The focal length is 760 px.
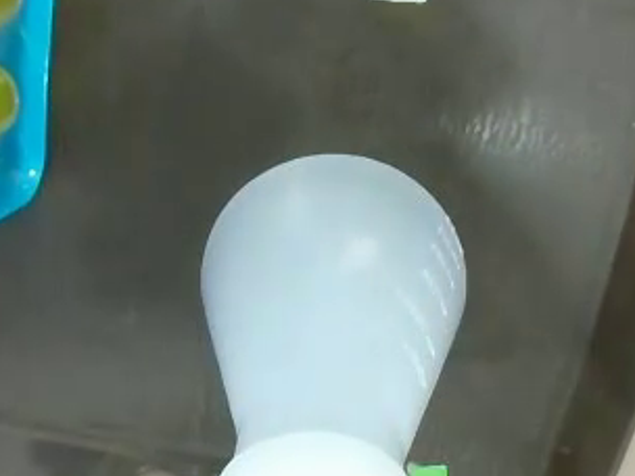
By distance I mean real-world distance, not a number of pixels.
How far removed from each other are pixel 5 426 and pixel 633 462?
0.882ft

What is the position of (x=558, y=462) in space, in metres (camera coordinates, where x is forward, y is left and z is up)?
(0.284, -0.098, -0.088)

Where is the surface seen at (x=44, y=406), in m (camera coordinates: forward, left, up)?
(0.292, 0.112, -0.068)

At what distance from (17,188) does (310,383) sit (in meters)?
0.14

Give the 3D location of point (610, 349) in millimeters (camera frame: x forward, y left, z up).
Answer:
(265, -109, -39)

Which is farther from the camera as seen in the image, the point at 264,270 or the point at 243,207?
the point at 243,207

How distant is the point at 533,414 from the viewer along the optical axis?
0.932 ft

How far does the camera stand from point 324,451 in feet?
0.40

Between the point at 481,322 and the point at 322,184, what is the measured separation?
0.09 metres

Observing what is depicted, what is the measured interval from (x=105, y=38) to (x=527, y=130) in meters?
0.15

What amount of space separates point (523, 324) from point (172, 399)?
0.14 meters

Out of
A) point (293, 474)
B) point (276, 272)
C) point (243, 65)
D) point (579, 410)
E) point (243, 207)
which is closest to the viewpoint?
point (293, 474)

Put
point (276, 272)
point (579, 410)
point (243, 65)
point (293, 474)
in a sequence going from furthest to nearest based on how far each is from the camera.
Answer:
point (579, 410) > point (243, 65) > point (276, 272) > point (293, 474)

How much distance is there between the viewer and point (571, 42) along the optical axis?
24.3 cm

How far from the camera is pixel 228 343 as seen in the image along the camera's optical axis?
185 millimetres

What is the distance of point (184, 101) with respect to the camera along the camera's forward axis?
0.832 feet

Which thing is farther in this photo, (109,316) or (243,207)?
(109,316)

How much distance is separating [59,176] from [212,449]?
124 mm

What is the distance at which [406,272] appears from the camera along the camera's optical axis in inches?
7.88

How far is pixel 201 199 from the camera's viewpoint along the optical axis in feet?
0.86

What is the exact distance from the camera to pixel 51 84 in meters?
0.25

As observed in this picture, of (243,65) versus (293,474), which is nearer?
(293,474)

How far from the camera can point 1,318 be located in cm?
28.1
